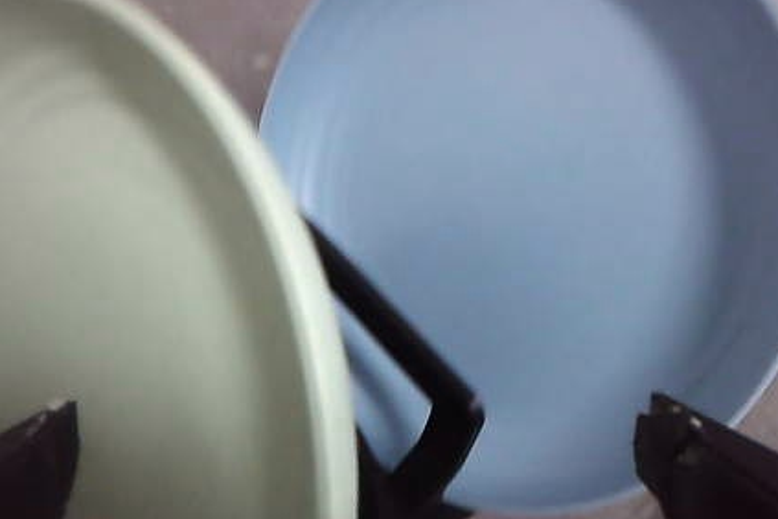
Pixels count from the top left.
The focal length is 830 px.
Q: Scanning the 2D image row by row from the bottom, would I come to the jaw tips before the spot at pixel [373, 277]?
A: yes
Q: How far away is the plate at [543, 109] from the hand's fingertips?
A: roughly 7 inches
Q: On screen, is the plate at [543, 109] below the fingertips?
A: no
